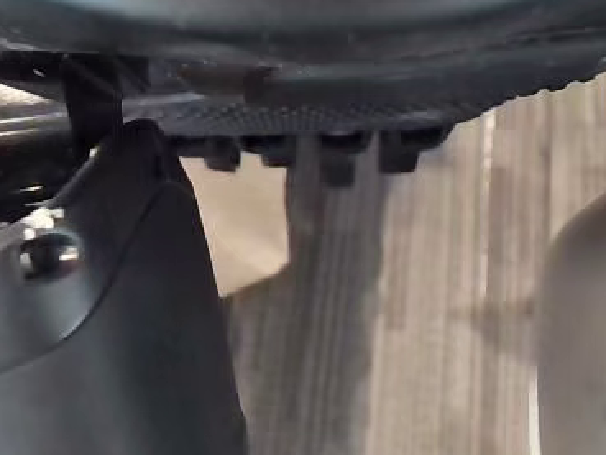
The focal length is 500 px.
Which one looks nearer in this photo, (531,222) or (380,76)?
(380,76)

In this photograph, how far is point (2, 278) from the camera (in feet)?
0.150

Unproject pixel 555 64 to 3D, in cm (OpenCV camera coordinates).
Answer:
(3.2, -2.1, 6.5)

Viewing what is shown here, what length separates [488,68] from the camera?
64 millimetres

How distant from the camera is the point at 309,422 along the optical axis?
0.660m

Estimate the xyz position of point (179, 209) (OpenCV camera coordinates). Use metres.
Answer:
(-0.017, -0.003, 0.069)

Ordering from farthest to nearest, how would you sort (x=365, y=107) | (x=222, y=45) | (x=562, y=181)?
(x=562, y=181), (x=365, y=107), (x=222, y=45)

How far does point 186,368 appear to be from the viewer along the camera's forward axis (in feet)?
0.217

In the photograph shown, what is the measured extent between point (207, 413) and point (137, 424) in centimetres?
1.3

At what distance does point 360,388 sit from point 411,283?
145mm

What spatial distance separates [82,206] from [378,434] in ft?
2.118

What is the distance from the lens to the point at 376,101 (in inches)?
2.75

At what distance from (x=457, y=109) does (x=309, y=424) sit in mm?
643

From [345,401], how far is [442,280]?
0.637ft

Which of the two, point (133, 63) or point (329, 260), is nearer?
point (133, 63)

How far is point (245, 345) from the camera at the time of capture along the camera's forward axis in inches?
27.23

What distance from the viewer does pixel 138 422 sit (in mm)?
58

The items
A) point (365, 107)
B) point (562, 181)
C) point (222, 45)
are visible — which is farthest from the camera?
point (562, 181)

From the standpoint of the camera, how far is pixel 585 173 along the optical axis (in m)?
0.598

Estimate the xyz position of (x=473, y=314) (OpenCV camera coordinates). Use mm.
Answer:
(198, 100, 615)

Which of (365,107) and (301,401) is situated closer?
(365,107)

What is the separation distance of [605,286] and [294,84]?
0.281 ft

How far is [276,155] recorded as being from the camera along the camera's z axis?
0.098 metres
